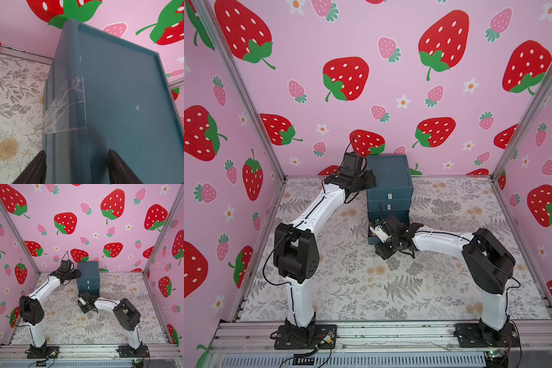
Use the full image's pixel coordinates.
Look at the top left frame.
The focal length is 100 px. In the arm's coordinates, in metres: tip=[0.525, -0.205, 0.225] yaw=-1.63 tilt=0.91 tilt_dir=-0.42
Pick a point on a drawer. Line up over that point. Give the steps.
Drawer: at (125, 95)
Going straight down, the gripper lands at: (78, 153)
Gap right in the picture ≈ 0.067 m
Gap up in the picture ≈ 0.061 m
Picture right, in the arm's axes = (cos(yaw), sin(yaw)) = (cos(-1.63), sin(-1.63)) = (-0.059, -0.998)
Picture up, in the arm's axes = (-sin(yaw), cos(yaw)) = (0.998, -0.059)
Move = gap right × picture right + gap up × picture up = 0.067 × (-0.059, -0.998) + 0.061 × (0.998, -0.059) = (0.057, -0.070) m
Target = tip + move = (0.525, -0.205) + (0.057, -0.070) = (0.582, -0.275) m
Distance to move = √(0.057² + (-0.070)²) = 0.090 m
Lined up before moving (within 0.02 m)? 0.090 ≥ 0.02, so no
